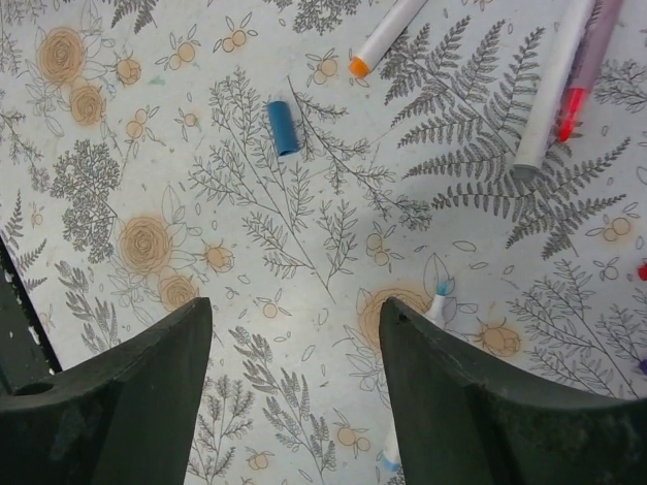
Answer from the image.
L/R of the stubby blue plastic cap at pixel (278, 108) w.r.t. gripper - left
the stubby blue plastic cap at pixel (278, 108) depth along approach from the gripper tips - 15.1 centimeters
